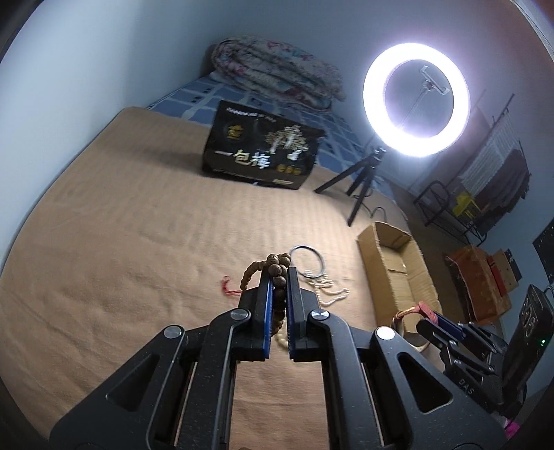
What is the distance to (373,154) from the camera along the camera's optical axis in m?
0.45

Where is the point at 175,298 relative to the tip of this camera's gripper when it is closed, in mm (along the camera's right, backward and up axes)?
(-132, -109, -70)

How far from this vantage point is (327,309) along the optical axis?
1.062ft

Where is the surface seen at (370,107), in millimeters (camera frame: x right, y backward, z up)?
(185, -356, 221)

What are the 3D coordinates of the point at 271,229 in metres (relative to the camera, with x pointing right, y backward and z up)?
(-0.012, -0.393, -0.020)

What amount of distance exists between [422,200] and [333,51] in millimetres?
1921

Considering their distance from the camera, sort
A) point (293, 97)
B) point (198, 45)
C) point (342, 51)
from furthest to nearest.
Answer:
point (342, 51)
point (293, 97)
point (198, 45)

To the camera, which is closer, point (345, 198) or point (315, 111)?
point (345, 198)

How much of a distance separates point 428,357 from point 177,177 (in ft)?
2.21

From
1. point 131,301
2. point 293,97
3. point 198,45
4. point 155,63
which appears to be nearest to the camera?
point 131,301

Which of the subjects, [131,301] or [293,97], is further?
[293,97]

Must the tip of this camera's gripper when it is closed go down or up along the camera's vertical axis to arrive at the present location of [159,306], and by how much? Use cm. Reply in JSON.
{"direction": "down", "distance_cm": 7.7}

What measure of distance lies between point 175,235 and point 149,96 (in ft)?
1.82

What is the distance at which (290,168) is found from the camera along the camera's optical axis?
0.45 m

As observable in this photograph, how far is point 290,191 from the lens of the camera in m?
0.50

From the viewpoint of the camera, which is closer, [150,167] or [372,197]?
[150,167]

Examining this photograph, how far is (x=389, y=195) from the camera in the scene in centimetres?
79.9

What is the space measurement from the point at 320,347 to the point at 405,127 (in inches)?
18.81

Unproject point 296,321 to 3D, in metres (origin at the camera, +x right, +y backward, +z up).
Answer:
(0.007, -0.077, -0.041)

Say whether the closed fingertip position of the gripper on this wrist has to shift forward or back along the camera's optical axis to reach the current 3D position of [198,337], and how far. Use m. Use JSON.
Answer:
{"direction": "back", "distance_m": 0.062}

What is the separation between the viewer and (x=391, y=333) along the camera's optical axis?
0.06 metres

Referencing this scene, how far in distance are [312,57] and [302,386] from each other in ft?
4.16

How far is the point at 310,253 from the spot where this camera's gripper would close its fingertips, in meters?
0.27

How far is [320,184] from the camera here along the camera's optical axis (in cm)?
58.2

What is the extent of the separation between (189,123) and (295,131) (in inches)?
12.24

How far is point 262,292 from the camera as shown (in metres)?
0.09

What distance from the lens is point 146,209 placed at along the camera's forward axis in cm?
30.2
